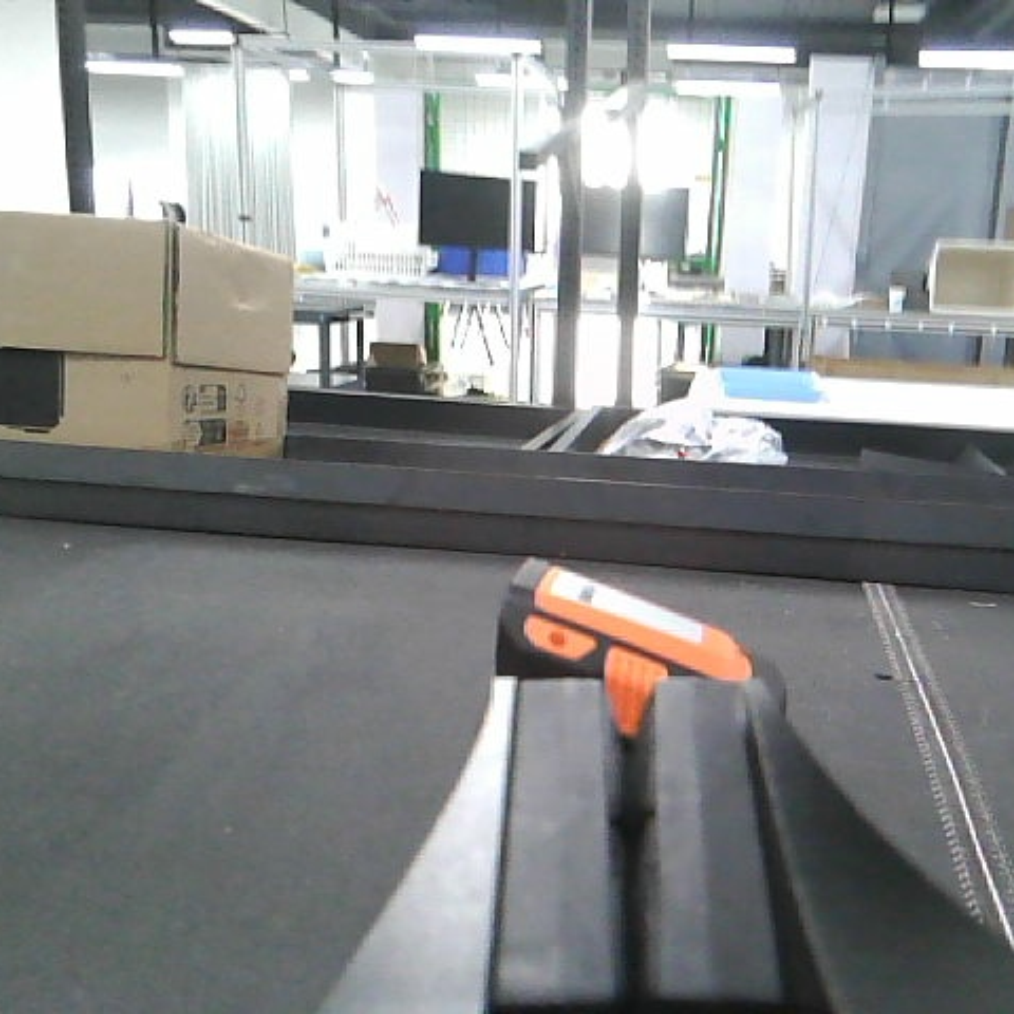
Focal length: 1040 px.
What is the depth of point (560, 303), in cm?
197.7
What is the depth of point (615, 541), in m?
0.97
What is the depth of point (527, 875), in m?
0.09
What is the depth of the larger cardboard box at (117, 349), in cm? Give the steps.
True size: about 22.0 cm
Endpoints: (112, 447), (125, 221)
Size in the image = sqrt((125 - 112)^2 + (447 - 221)^2) = 226 px
Distance = focal length * true size / size in the image = 1040 * 22.0 / 226 = 101.2 cm
